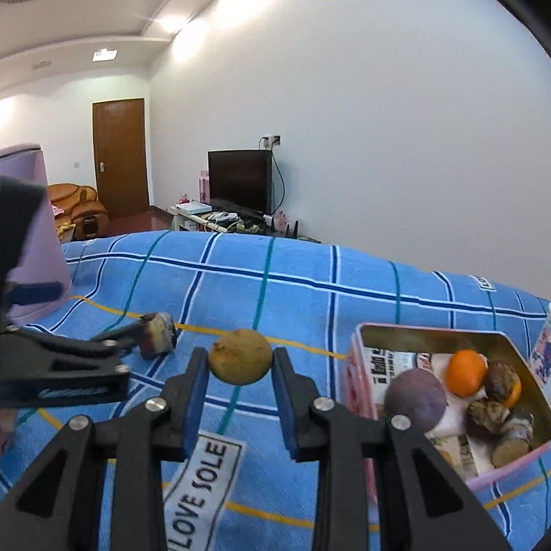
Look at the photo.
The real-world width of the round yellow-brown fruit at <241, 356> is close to 1.1 in.
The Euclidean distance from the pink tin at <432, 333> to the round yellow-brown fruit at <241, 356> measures 7.8 in.
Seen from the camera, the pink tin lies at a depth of 7.5 in.
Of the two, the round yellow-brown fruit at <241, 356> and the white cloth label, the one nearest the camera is the round yellow-brown fruit.
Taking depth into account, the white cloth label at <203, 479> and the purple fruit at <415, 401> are 5.7 in apart.
